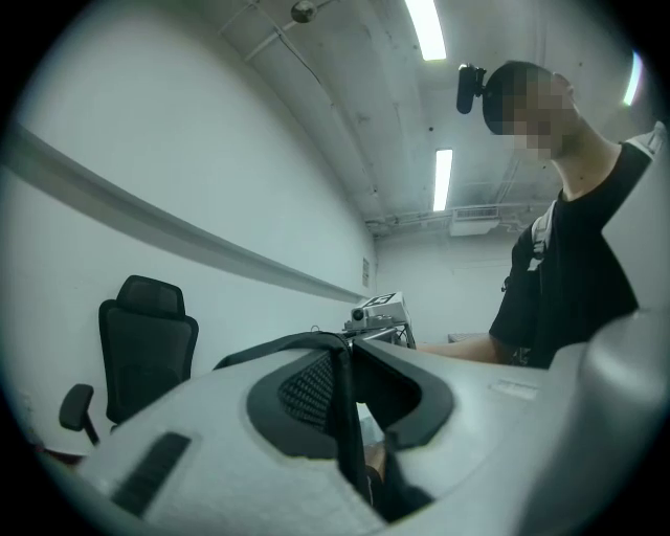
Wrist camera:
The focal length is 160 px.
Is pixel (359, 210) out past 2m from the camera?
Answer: Yes
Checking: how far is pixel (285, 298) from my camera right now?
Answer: About 1.44m
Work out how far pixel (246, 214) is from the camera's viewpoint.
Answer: About 0.97m
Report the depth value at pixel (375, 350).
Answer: About 0.09m
